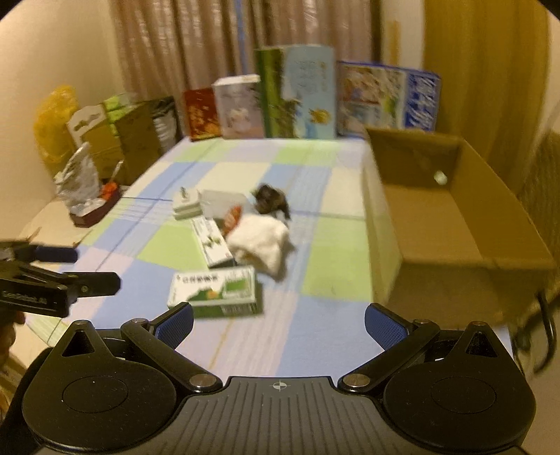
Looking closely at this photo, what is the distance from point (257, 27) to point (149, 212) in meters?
1.37

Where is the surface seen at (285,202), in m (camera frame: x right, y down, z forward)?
(0.010, -0.072, 0.471)

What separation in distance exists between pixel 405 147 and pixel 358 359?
39.6cm

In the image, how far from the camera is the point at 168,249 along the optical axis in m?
0.44

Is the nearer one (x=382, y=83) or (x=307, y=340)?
(x=307, y=340)

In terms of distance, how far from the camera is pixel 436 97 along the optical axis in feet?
1.75

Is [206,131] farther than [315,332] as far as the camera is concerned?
Yes

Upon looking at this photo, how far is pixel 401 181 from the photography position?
0.50 m

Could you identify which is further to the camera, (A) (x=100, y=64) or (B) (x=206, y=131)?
(A) (x=100, y=64)

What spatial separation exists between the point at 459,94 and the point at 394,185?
0.47 metres

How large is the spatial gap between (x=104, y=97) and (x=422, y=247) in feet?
7.59

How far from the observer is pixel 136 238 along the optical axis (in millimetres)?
465

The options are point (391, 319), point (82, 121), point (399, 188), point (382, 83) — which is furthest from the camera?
point (82, 121)

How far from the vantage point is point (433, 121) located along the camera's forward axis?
58.4 centimetres

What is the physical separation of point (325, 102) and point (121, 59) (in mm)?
1840

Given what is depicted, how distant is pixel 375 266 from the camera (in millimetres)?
330

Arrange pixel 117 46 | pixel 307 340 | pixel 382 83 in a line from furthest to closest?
pixel 117 46 → pixel 382 83 → pixel 307 340

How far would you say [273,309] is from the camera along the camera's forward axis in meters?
0.34

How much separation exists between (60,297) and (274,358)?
0.769 feet

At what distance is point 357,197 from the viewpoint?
501 mm

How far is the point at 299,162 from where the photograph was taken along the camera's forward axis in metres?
0.62

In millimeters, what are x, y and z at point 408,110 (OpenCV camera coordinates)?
(354, -363, 591)

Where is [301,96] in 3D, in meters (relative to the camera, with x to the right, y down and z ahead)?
(0.058, -0.391, 0.625)
